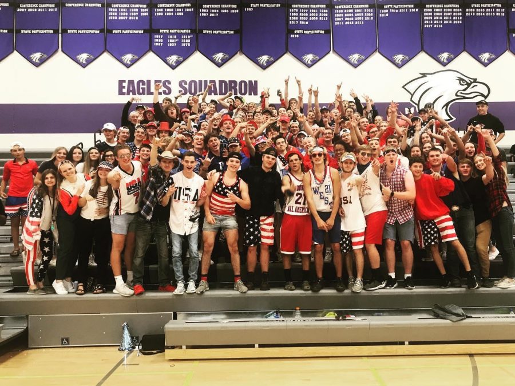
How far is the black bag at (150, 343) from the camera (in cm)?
498.8
